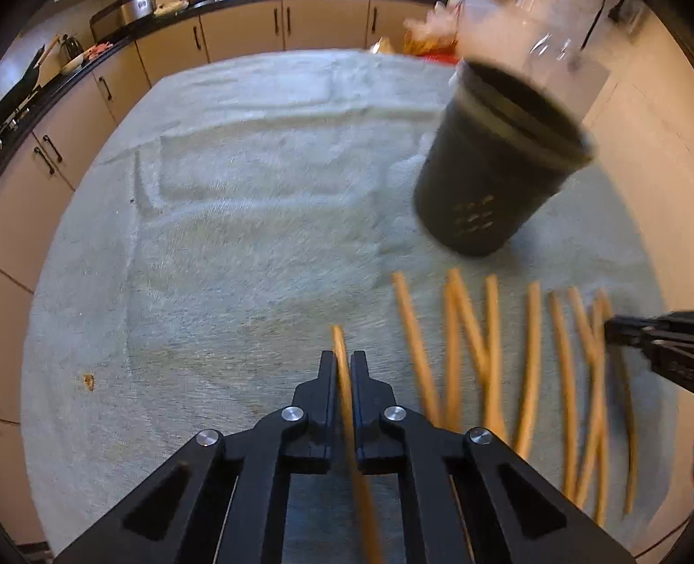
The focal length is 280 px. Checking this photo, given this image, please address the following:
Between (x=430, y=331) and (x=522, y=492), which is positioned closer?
(x=522, y=492)

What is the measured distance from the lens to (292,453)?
0.207 feet

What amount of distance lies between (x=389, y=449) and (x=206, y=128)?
0.917ft

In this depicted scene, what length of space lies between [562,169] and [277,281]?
0.510ft

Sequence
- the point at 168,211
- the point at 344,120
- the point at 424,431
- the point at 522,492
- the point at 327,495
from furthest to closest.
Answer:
the point at 344,120 → the point at 168,211 → the point at 327,495 → the point at 424,431 → the point at 522,492

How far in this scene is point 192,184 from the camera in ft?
0.579

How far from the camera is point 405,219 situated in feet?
0.571

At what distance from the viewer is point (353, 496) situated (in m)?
0.105

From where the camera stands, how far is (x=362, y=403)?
0.083m

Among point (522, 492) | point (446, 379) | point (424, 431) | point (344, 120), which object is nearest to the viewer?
point (522, 492)

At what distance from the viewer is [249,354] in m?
0.131

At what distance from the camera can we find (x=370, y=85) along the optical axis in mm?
257

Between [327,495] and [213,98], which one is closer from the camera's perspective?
[327,495]

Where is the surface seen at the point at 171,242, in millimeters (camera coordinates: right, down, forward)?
(-116, -27, 155)

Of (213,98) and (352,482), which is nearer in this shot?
(352,482)

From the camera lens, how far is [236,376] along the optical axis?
0.125 m

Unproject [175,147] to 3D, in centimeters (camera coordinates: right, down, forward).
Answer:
(-15.8, -12.5, 19.6)

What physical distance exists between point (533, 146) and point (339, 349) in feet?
0.421

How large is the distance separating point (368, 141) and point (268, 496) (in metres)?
0.232

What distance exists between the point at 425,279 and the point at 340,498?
129 millimetres

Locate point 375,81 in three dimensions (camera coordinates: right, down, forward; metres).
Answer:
(0.034, -0.239, 0.264)

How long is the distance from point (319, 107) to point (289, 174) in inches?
4.01

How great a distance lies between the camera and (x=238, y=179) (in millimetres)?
180
